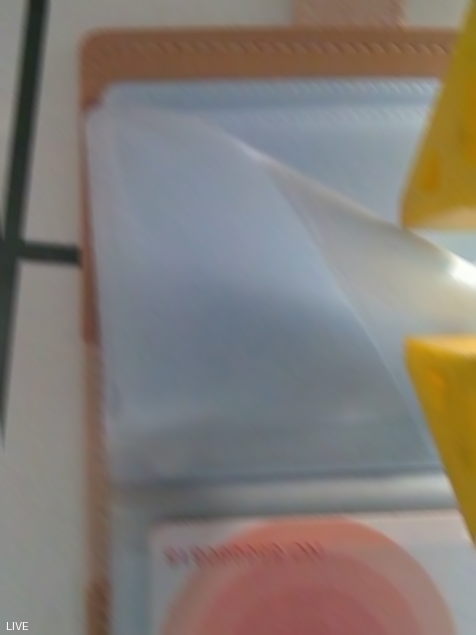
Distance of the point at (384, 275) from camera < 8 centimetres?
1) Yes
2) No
2
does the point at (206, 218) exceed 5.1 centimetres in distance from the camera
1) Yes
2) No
1
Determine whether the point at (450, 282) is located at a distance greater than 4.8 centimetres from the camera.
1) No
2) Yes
2
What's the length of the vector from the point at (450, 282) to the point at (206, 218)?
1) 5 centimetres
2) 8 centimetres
1
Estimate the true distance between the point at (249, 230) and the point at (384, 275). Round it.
3 centimetres
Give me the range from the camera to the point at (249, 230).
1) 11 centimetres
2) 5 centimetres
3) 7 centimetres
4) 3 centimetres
1
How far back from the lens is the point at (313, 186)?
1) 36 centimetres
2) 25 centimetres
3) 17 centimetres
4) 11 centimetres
4
